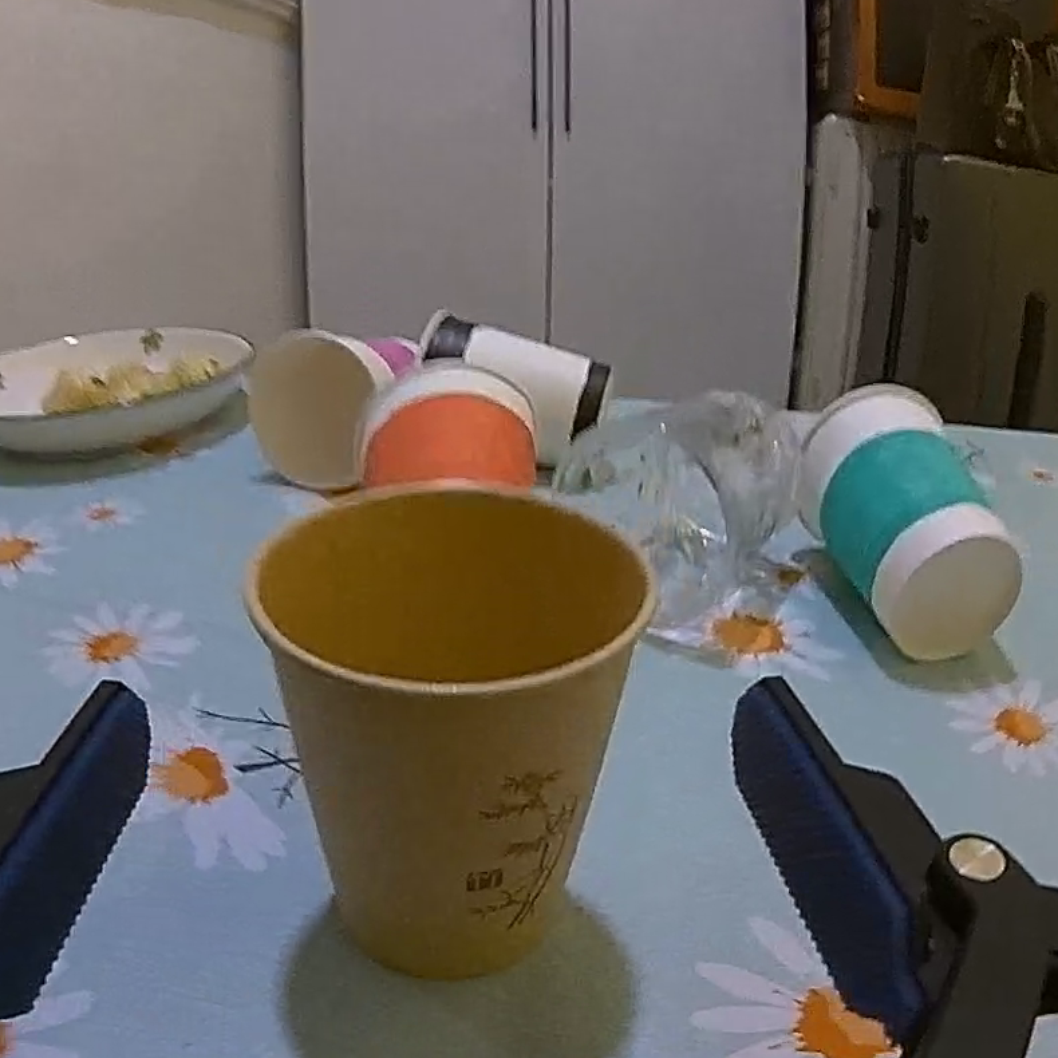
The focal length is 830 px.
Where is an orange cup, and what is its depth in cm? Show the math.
Pixel: (441, 423)
Opposite edges: (363, 424), (535, 424)
Apparent size = 535 - 363 = 172 px
True size ≈ 6.7 cm
Depth = focal length * true size / apparent size = 830 * 6.7 / 172 = 32.3 cm
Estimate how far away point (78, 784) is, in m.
0.085
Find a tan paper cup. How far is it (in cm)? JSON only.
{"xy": [447, 635], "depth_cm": 17.4}
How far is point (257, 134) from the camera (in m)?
1.475
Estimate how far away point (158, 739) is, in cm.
22.3
